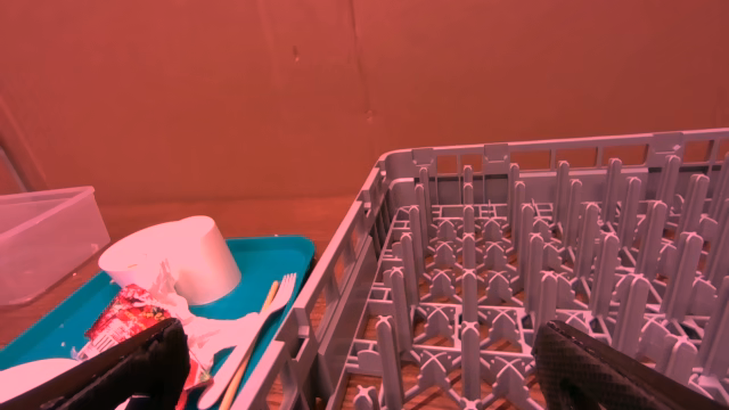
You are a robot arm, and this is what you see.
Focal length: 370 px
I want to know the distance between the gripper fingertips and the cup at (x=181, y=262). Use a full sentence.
The distance separating the cup at (x=181, y=262) from the fingertips is 0.367 m.
